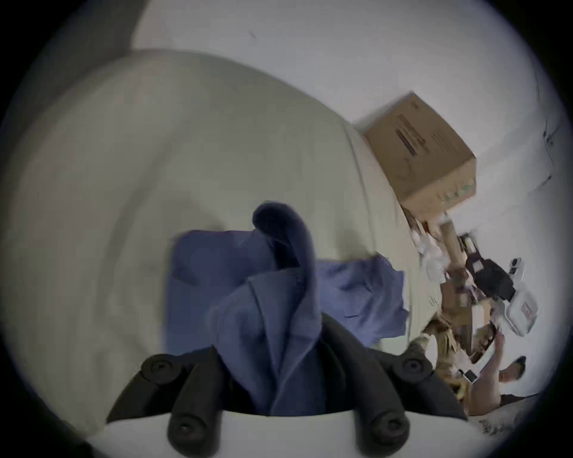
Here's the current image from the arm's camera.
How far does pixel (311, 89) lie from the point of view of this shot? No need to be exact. 71 cm
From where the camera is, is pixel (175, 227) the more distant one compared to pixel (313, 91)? no
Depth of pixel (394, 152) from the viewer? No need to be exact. 77 cm
